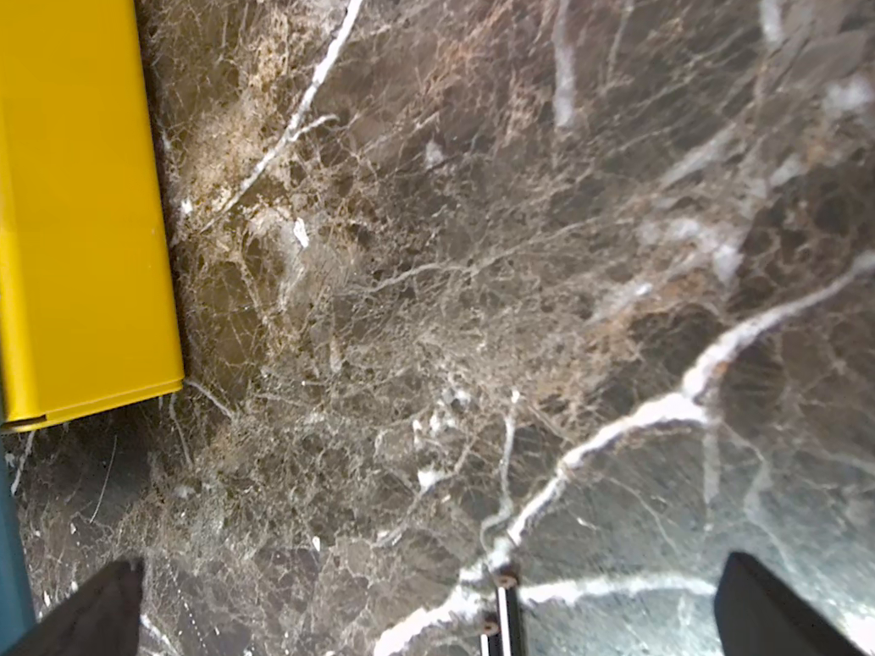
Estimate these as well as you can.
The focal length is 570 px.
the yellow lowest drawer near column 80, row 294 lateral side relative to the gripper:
Left
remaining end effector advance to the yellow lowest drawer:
13.8 cm
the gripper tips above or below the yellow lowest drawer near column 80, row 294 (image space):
Below
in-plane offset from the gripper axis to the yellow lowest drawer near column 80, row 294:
13.8 cm to the left; 2.4 cm down
